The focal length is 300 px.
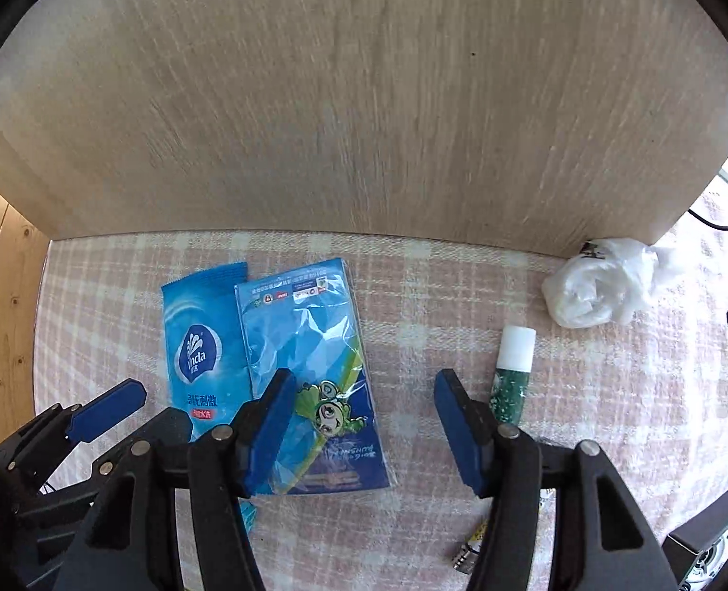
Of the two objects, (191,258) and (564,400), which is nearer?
(564,400)

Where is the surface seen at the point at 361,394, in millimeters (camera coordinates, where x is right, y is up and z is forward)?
(-1, -41, 117)

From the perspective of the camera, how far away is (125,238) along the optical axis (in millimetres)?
171

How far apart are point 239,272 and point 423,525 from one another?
0.498 feet

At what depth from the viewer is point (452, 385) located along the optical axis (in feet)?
0.325

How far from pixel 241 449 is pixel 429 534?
0.102 metres

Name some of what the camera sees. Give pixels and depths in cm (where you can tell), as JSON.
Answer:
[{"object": "crumpled white plastic bag", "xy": [600, 283], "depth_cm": 10.3}, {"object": "wooden back panel", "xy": [364, 121]}, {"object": "white-capped green tube", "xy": [512, 372], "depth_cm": 10.8}]

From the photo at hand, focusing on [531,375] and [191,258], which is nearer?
[531,375]

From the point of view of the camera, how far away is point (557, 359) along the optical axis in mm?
112

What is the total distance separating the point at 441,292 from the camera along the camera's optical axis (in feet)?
0.416

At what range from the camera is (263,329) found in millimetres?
124

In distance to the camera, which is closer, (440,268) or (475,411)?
(475,411)

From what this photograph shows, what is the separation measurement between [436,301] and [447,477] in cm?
8.0

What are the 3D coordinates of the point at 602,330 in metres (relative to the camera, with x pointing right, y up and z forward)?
(0.117, -0.017, 0.110)

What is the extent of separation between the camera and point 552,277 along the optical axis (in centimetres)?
11.5

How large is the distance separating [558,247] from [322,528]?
0.177m

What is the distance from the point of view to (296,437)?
11.5 cm

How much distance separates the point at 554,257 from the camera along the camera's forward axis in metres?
0.124
